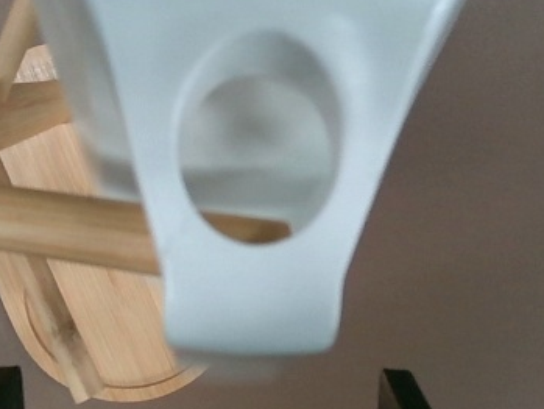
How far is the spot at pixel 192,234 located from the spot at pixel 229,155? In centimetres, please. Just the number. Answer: 2.0
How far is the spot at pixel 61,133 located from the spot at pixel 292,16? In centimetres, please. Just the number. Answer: 27.8
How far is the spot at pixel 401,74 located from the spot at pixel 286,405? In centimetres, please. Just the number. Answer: 34.8
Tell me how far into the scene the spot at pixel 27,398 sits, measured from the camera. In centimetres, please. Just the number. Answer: 37.1
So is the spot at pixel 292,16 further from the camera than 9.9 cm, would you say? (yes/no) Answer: no
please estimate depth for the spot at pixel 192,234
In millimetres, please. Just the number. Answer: 80
